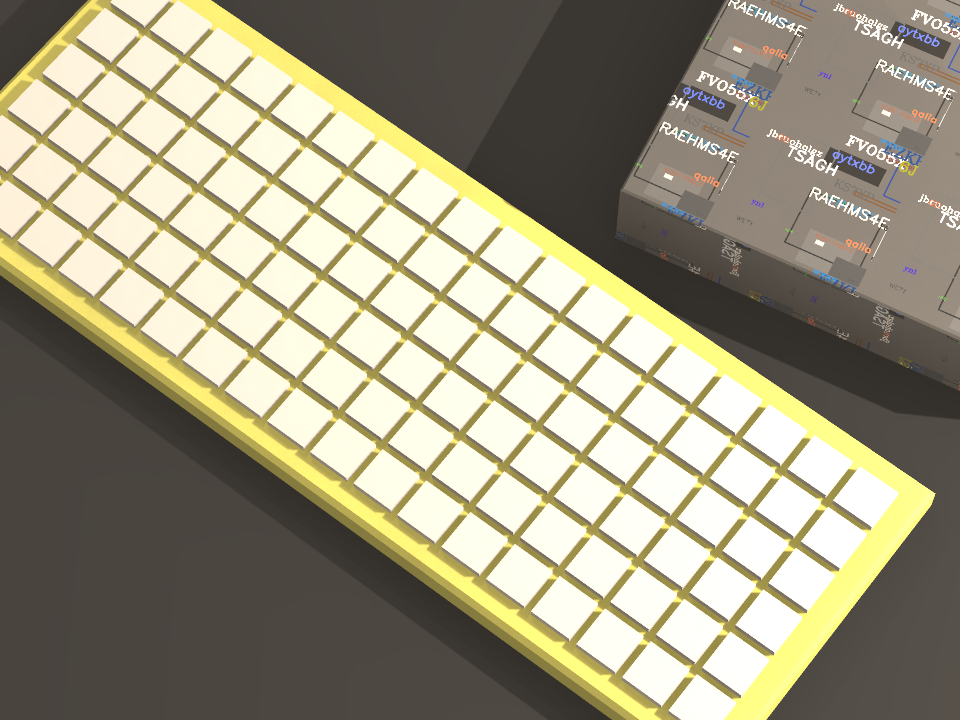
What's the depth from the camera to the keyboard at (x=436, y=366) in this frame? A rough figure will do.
1.09m
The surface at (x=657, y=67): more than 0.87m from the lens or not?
yep
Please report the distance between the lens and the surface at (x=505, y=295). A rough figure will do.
1.10m
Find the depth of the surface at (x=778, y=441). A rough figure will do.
1.08m
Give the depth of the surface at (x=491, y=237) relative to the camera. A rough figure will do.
1.11m
